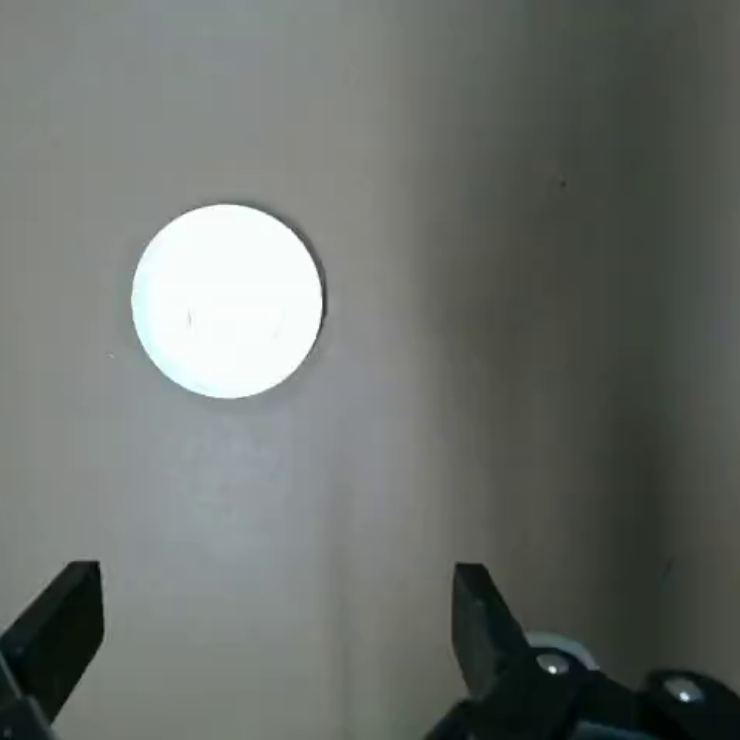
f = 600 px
Edge to edge, the plain dish seen at (228,302) spans 7 inches.
The plain dish seen at (228,302) is at a depth of 23 inches.
